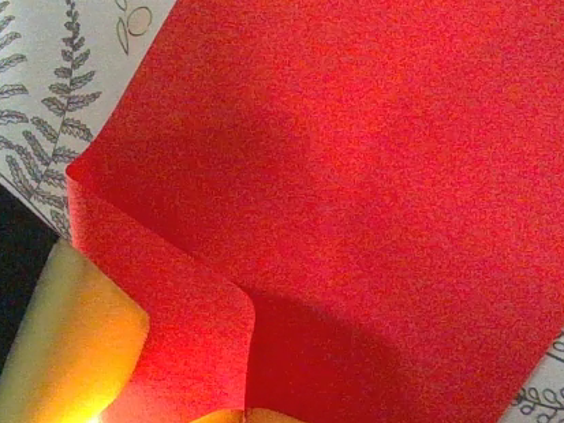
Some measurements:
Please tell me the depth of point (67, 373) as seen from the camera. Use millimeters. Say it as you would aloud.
Sixty-six millimetres.
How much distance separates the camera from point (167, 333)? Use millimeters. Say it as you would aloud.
One hundred three millimetres.
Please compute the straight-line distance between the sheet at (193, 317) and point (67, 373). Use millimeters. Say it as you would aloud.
Thirty-seven millimetres.
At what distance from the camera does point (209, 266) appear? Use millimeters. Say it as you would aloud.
One hundred four millimetres.
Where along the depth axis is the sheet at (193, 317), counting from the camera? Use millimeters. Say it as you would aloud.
One hundred two millimetres.
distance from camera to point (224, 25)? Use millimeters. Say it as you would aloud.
One hundred fourteen millimetres.
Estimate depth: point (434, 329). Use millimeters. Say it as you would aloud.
Eighty-seven millimetres.
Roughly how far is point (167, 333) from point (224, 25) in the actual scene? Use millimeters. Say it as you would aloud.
Sixty-six millimetres.
